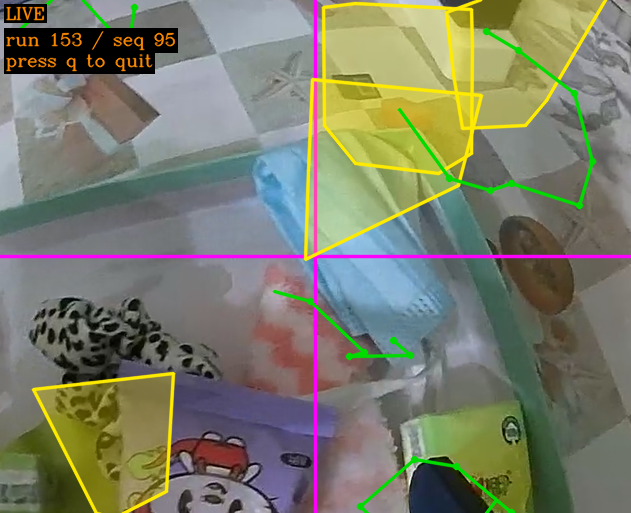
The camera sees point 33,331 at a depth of 157 mm.
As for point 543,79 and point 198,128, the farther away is point 543,79.
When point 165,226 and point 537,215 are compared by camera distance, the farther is point 537,215.
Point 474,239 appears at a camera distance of 209 mm.
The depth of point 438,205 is 226 mm.
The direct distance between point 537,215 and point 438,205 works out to 71 mm.
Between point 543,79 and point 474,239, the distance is 184 mm.
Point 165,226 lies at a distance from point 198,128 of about 64 mm.
